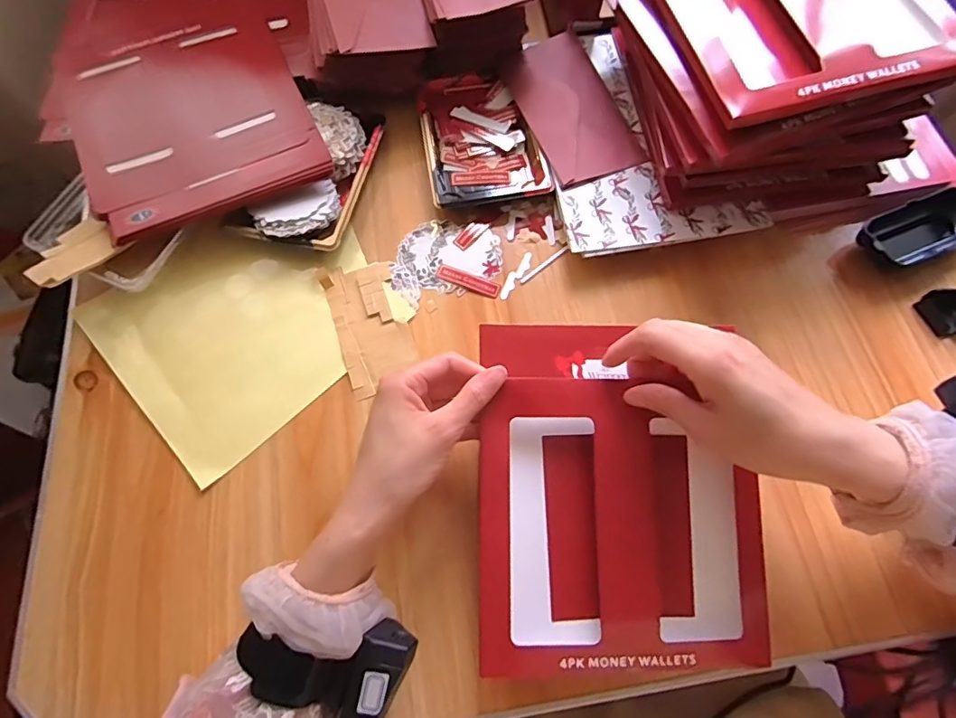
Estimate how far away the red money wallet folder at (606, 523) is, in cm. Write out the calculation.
Endpoints: (620, 325), (620, 672)
Physical size ≈ 24.3 cm
Size in pixels = 672 − 325 = 347 px
Focal length ≈ 510 px
Distance = focal length × physical size ÷ size in pixels = 510 × 24.3 ÷ 347 = 35.7 cm
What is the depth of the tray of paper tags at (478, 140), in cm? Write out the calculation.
Endpoints: (470, 74), (491, 203)
Physical size ≈ 13.1 cm
Size in pixels = √((491 − 470)² + (203 − 74)²) = 131 px
Distance = focal length × physical size ÷ size in pixels = 510 × 13.1 ÷ 131 = 51.0 cm
